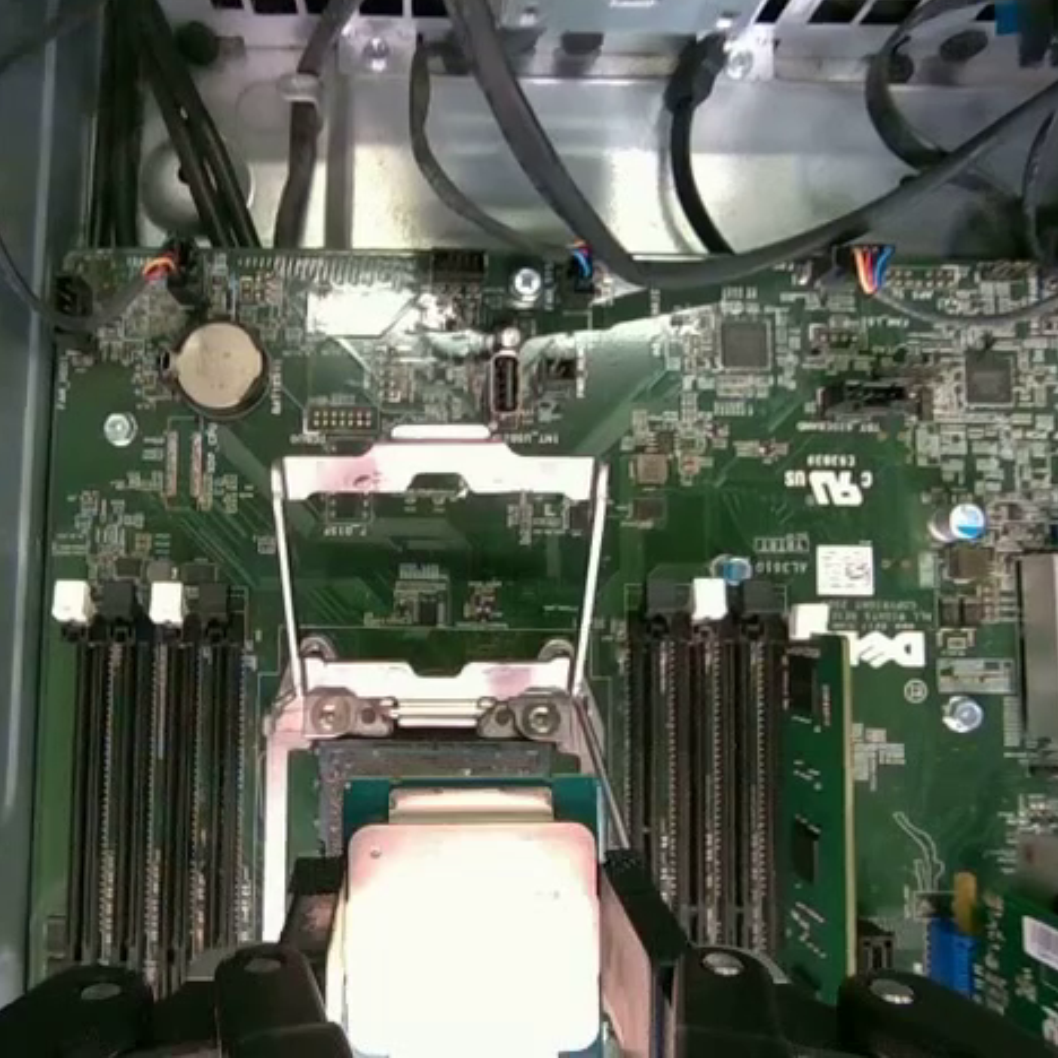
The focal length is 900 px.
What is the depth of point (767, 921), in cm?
19.6
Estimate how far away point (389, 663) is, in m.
0.20
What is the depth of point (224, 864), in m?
0.20
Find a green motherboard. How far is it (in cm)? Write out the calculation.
Location: (794, 441)
Edges: (73, 618), (1021, 626)
Size in the image = √((1021 − 73)² + (626 − 618)²) = 948 px
True size ≈ 21.2 cm
Distance = focal length × true size / size in the image = 900 × 21.2 / 948 = 20.1 cm
